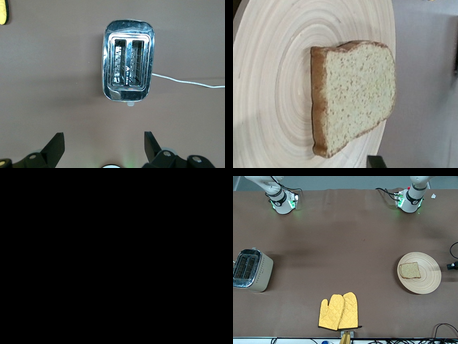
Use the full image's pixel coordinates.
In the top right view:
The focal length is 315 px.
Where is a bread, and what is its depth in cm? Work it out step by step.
Position in the image: (357, 93)
Opposite edges: (352, 41), (354, 138)
Size in pixels = √((354 - 352)² + (138 - 41)²) = 97 px
Physical size ≈ 11.2 cm
Distance = focal length × physical size / size in pixels = 315 × 11.2 / 97 = 36.4 cm
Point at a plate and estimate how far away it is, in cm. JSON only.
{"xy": [289, 23], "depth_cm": 27.7}
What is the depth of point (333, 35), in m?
0.350
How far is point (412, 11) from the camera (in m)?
0.642
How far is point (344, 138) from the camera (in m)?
0.348
